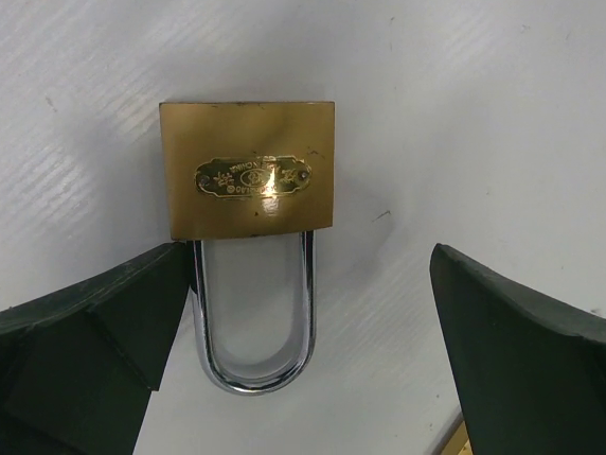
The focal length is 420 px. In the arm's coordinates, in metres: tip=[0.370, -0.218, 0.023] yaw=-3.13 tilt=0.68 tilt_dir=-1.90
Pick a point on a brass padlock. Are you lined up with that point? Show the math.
Brass padlock: at (248, 169)
Going straight down, the gripper lands at: (301, 238)
Gap right in the image: about -0.021 m
Gap up in the image: about 0.030 m
Image right, in the arm's axes = (cos(yaw), sin(yaw)) = (cos(-3.13), sin(-3.13)) = (-1.000, -0.012)
Image up, in the arm's axes = (-sin(yaw), cos(yaw)) = (0.012, -1.000)
Move = gap right * image right + gap up * image up = -0.021 * (-1.000, -0.012) + 0.030 * (0.012, -1.000) = (0.021, -0.030) m
Goal = tip + move = (0.370, -0.218) + (0.021, -0.030) = (0.391, -0.248) m
Distance to move = sqrt(0.021^2 + (-0.030)^2) = 0.037 m
Lined up (within 0.02 m)? 0.037 >= 0.02, so no
